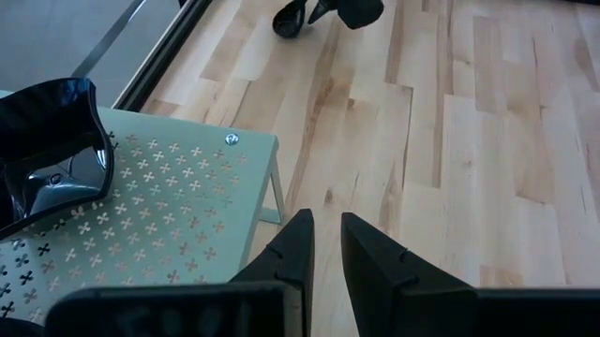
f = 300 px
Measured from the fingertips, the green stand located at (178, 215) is 4.4 inches away.
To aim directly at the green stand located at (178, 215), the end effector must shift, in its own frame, down.
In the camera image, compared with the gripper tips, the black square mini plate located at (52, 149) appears higher.
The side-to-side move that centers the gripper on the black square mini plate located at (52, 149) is 6.8 inches to the left.
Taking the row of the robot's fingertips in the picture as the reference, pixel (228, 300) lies below it.
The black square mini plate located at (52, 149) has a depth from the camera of 7.7 inches.
